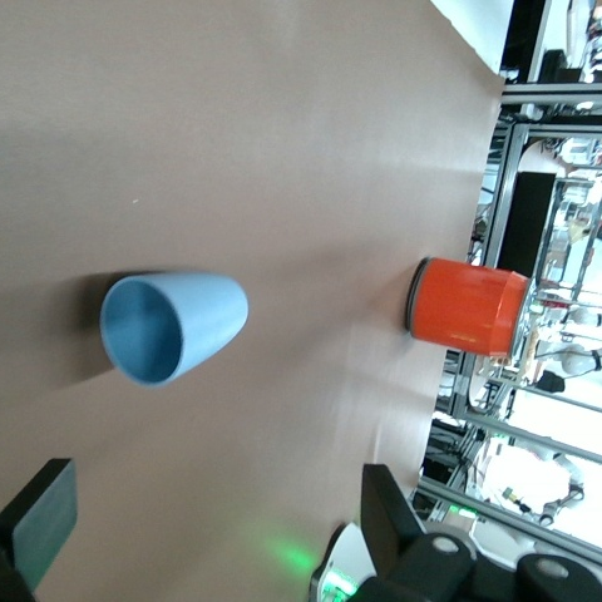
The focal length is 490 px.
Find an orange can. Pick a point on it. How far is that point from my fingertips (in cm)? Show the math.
Where the fingertips would meet: at (219, 490), depth ≈ 16.4 cm
Orange can: at (464, 306), depth ≈ 91.3 cm
Forward = object depth - fingertip depth = 91.3 - 16.4 = 74.9 cm
Right of the fingertips ≈ 41.5 cm
Down from the fingertips ≈ -6.2 cm
Straight-line distance = √(forward² + right² + down²) = √(74.9² + 41.5² + (-6.2)²) = 85.9 cm
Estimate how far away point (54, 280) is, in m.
0.313
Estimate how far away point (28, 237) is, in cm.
29.2
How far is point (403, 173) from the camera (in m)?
0.799
